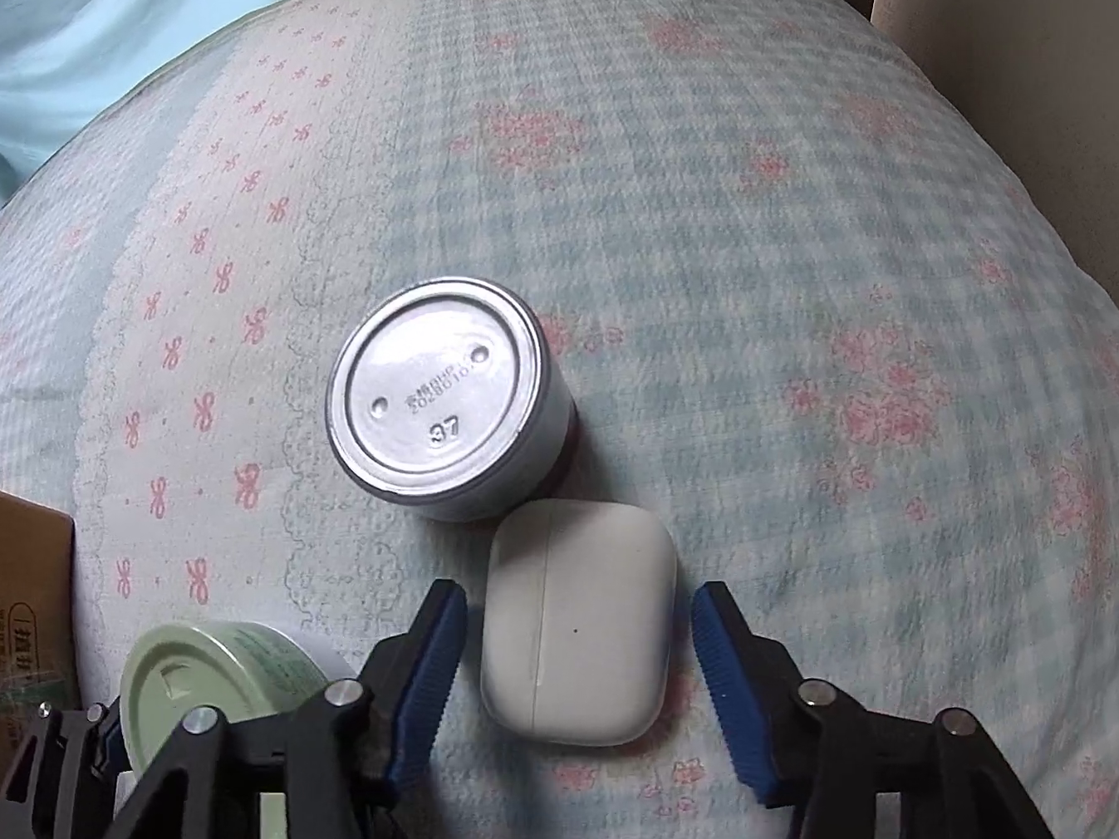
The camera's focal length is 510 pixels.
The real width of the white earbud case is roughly 4 cm.
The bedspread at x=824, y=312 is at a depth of 14 cm.
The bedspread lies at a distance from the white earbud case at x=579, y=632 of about 11 cm.
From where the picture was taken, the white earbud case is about 11 cm away.
